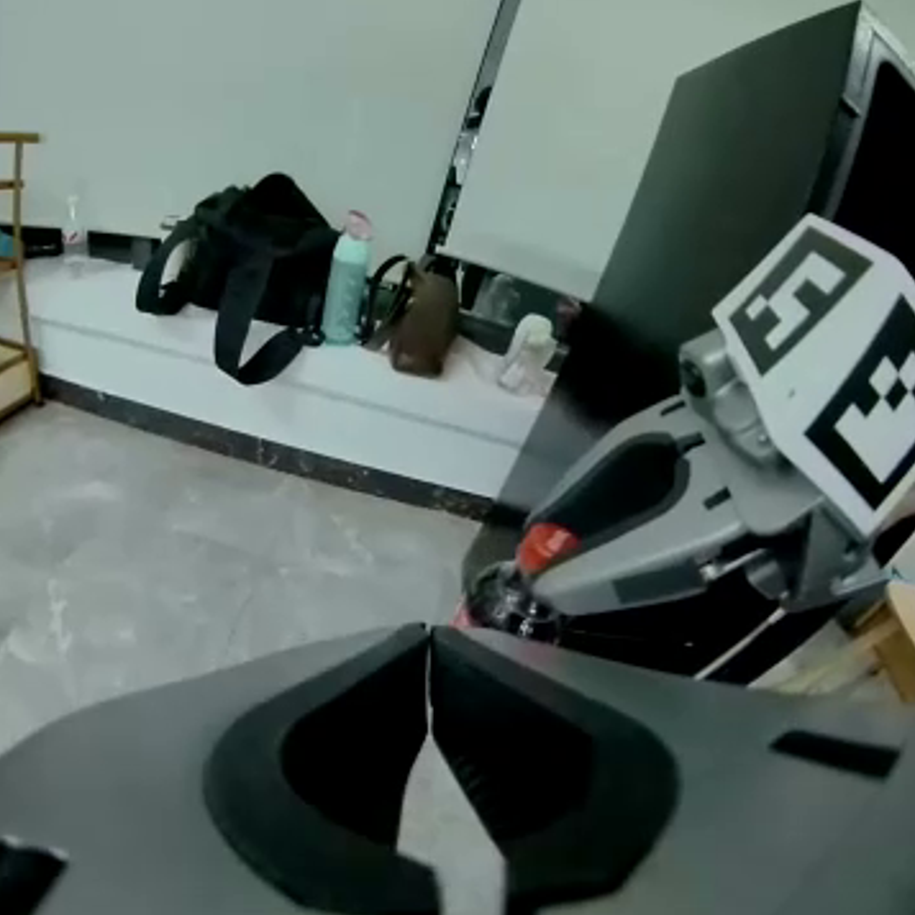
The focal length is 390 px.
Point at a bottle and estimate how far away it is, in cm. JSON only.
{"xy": [352, 260], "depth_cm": 75.5}
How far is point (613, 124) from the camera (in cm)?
70.2
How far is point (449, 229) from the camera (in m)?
0.871
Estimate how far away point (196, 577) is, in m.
0.707
